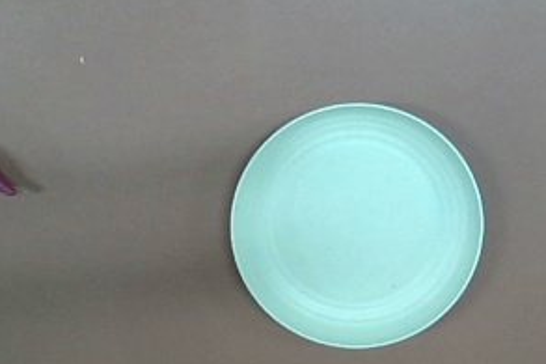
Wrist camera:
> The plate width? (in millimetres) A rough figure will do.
223 mm
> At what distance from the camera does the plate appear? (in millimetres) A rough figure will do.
654 mm
